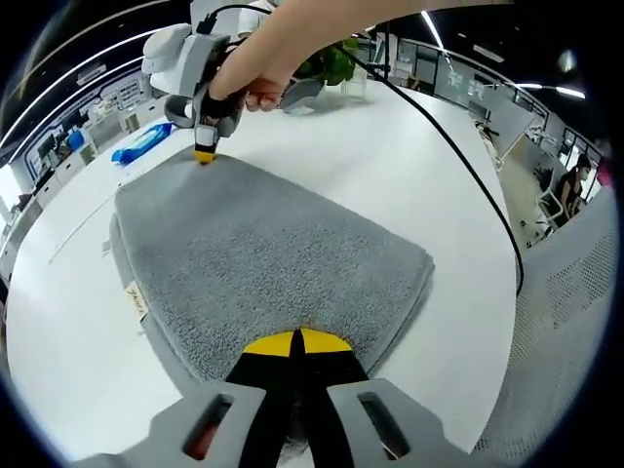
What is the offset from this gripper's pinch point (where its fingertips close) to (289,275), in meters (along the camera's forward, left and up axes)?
(0.008, 0.008, 0.026)

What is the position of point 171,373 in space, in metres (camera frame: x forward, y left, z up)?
(0.096, 0.092, -0.094)

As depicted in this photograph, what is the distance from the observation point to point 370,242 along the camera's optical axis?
0.488 ft

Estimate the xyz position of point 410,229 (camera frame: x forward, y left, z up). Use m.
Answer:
(0.182, -0.102, 0.008)

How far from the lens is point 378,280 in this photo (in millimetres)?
129

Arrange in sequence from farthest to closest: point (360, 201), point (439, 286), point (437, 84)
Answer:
point (437, 84) → point (360, 201) → point (439, 286)

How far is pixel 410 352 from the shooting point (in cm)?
11.0

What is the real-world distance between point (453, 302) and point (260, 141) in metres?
0.342

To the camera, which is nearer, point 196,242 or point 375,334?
point 375,334

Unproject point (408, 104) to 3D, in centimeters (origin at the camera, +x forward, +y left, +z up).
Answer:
(59.6, -39.2, 50.5)

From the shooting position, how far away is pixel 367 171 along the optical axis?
0.248 m

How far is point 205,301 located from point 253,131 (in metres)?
0.342

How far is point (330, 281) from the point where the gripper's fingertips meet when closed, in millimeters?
30

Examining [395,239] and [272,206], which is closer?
[395,239]

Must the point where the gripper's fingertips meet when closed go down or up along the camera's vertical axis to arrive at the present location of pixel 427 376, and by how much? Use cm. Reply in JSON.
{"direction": "down", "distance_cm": 4.3}

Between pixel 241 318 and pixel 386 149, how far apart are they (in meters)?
0.315

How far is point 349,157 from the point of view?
0.893ft

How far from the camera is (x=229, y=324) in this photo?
11.0 centimetres

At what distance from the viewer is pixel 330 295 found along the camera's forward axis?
0.123 m

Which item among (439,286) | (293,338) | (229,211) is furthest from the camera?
(229,211)

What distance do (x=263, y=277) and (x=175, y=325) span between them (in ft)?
0.233

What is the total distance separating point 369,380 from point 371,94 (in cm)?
92.2

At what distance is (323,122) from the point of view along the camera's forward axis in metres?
0.375

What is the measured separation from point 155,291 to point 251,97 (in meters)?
0.206

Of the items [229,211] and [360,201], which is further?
[360,201]

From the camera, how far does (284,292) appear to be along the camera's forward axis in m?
0.125

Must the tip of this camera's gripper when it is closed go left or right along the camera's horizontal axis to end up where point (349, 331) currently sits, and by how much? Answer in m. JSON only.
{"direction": "right", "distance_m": 0.028}
